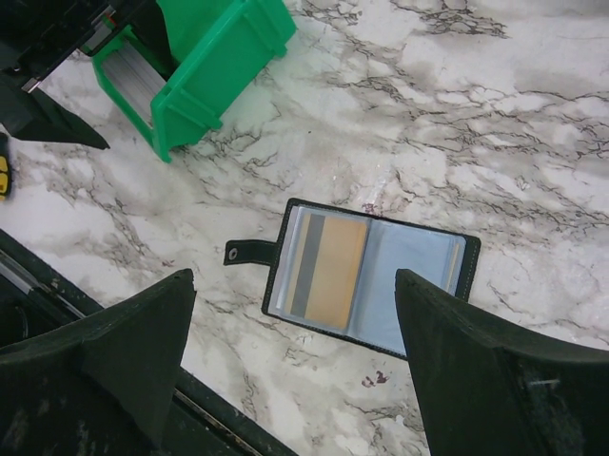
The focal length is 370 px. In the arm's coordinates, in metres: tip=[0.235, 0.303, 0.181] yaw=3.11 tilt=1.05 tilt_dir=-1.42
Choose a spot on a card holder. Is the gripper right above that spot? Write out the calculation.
Card holder: pixel (335, 258)
Spot straight below the gripper: (359, 282)
Offset right in the image ≈ -0.019 m
Offset up in the image ≈ 0.019 m
Image right, in the arm's axes = (cos(yaw), sin(yaw)) = (cos(3.11), sin(3.11)) = (-1.000, 0.032)
Image up, in the arm's axes = (-sin(yaw), cos(yaw)) = (-0.032, -1.000)
Move = offset right * image right + offset up * image up = -0.019 * (-1.000, 0.032) + 0.019 * (-0.032, -1.000) = (0.018, -0.020) m
New position = tip + move = (0.235, 0.303) + (0.018, -0.020) = (0.253, 0.283) m
Length of the move = sqrt(0.018^2 + (-0.020)^2) = 0.027 m
Lined up (within 0.02 m)? 0.027 >= 0.02, so no
